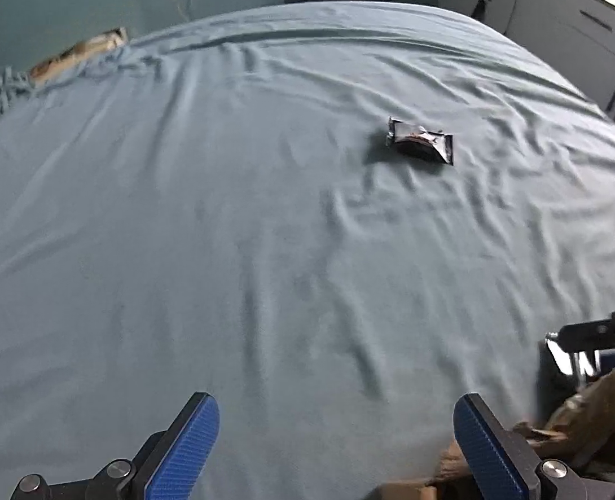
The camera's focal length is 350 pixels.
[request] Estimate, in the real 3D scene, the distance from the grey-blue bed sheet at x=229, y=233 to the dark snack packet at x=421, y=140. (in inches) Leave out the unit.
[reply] 7.9
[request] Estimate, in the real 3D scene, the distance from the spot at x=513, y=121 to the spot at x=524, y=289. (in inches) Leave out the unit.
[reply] 10.7
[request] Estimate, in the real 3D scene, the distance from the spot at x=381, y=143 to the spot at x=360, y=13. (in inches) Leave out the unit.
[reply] 22.2
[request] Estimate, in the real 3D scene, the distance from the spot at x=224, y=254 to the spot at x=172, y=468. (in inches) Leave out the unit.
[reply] 7.9
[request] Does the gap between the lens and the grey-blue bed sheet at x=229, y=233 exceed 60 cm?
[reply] no
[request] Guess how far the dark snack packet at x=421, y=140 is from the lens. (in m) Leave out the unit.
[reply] 0.317
